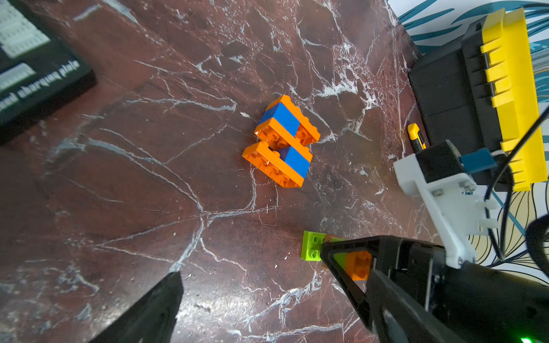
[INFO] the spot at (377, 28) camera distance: 41 cm
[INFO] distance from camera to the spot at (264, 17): 23 cm
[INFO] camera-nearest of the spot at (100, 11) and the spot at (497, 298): The spot at (497, 298)
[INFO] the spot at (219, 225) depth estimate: 18 cm
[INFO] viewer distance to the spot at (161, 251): 15 cm
